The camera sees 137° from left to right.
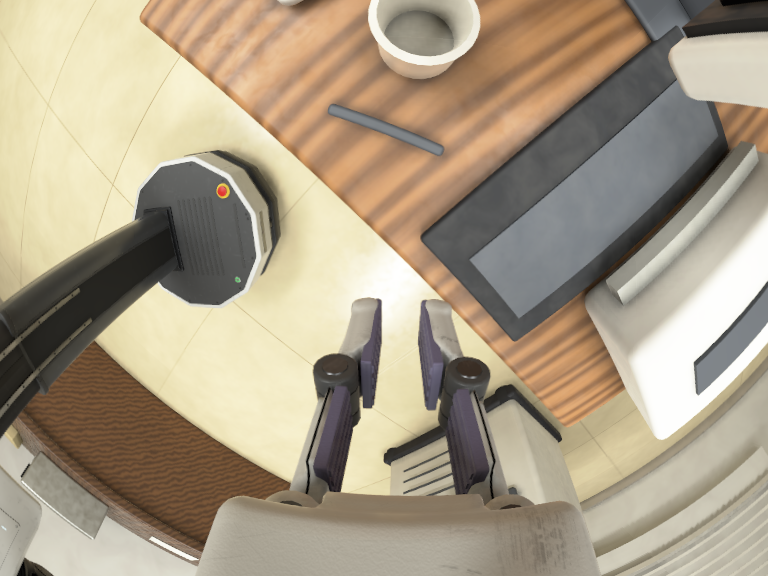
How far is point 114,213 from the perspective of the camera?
115.6 cm

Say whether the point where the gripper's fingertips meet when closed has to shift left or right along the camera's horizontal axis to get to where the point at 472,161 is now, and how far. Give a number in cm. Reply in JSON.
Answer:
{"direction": "right", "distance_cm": 9.7}

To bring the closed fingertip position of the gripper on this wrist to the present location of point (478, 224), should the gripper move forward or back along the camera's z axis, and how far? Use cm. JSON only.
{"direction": "forward", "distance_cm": 23.1}

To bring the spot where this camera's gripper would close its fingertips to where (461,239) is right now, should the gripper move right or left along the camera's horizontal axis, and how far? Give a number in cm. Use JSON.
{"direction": "right", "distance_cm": 8.6}

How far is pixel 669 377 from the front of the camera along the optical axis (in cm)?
29.6

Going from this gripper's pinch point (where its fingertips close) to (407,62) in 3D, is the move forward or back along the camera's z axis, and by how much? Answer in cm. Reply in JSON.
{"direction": "forward", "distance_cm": 9.9}

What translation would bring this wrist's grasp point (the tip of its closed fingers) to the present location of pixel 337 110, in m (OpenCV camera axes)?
(-0.059, -0.218, 0.181)

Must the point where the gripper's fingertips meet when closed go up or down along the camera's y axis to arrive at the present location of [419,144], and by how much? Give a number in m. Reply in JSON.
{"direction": "up", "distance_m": 0.182}

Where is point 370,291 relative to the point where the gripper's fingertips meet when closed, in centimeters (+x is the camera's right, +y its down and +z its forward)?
(-6.2, -0.8, 116.8)

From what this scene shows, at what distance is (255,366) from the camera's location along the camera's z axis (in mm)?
1539

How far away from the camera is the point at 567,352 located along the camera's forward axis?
1.560ft

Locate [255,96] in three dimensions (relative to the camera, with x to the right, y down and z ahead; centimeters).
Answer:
(-15.4, -22.9, 31.6)

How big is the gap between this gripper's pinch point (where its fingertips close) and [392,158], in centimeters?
27.7

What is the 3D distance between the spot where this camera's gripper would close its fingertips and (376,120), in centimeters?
27.8

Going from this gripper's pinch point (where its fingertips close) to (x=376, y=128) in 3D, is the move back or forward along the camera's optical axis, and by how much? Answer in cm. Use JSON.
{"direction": "forward", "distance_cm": 19.0}

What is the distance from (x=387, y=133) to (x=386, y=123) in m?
0.012

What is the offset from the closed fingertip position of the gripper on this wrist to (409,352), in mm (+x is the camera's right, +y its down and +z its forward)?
(110, 273, 1310)

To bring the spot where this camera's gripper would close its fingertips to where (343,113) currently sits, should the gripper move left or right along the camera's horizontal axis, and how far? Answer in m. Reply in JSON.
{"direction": "left", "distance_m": 0.052}

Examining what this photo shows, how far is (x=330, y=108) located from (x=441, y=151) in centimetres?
13.3
